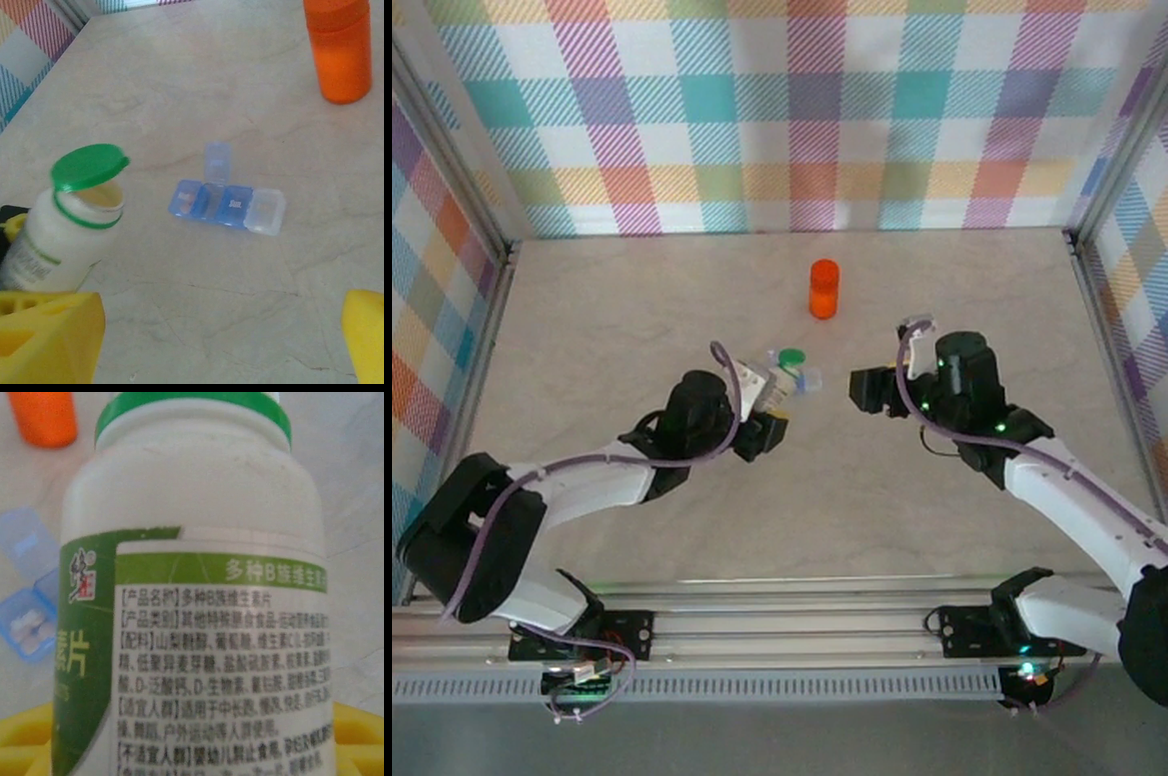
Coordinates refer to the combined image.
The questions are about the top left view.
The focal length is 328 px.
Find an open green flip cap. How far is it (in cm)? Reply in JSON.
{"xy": [88, 167], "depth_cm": 17.0}
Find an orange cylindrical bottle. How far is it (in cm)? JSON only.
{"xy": [337, 45], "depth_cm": 27.8}
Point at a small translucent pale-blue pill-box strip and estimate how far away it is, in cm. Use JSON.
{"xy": [228, 203], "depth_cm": 30.8}
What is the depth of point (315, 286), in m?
0.26
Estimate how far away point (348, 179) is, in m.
0.29
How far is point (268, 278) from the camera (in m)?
0.28
